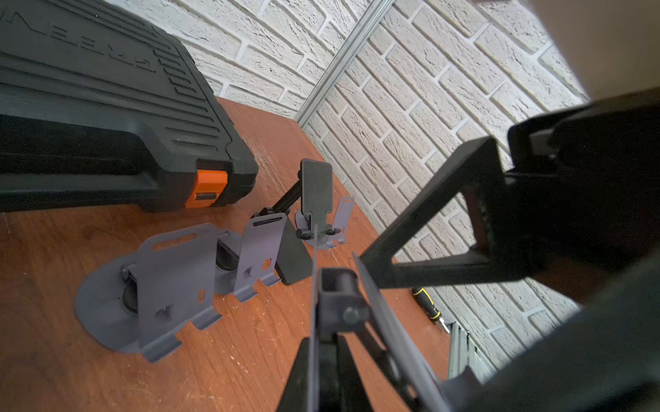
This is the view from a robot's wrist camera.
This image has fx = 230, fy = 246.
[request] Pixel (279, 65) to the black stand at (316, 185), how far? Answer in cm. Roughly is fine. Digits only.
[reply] 42
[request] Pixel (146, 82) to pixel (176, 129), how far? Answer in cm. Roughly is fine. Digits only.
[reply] 7
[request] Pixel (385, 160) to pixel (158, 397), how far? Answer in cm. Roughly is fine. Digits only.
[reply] 63
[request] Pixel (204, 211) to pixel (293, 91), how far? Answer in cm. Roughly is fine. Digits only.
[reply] 50
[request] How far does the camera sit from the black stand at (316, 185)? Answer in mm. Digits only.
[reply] 306
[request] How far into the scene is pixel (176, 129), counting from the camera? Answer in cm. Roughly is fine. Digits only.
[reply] 24
